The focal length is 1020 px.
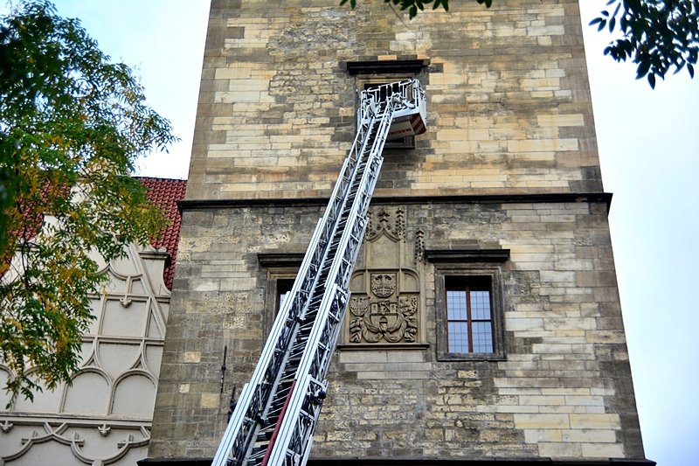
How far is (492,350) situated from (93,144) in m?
6.81

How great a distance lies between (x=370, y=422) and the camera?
49.9 feet

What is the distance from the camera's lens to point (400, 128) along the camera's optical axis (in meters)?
17.6

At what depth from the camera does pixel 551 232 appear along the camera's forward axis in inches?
666

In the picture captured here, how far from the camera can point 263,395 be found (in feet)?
37.7

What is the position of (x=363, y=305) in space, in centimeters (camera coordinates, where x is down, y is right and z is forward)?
(116, 22, 1627)

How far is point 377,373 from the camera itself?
1563cm

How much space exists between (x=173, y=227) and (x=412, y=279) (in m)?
7.54

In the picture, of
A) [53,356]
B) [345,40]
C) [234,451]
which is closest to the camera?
[234,451]

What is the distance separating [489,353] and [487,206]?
270 centimetres

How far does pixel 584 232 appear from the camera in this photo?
16.9 meters

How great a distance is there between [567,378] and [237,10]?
9410 millimetres

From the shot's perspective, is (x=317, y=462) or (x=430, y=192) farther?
(x=430, y=192)

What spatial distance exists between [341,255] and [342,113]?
5.33 m

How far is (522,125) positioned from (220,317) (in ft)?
20.7

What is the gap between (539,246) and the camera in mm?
16766

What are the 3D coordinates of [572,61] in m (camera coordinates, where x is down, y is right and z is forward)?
(-3.12, 4.07, 18.58)

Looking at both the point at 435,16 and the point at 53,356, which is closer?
the point at 53,356

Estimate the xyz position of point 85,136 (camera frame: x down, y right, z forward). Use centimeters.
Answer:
(-128, -351, 1355)

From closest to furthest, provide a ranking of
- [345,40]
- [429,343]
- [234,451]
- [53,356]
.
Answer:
[234,451] → [53,356] → [429,343] → [345,40]

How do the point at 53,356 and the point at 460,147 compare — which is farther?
the point at 460,147

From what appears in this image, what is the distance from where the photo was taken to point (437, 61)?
18750mm

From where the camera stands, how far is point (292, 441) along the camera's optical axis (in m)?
10.9
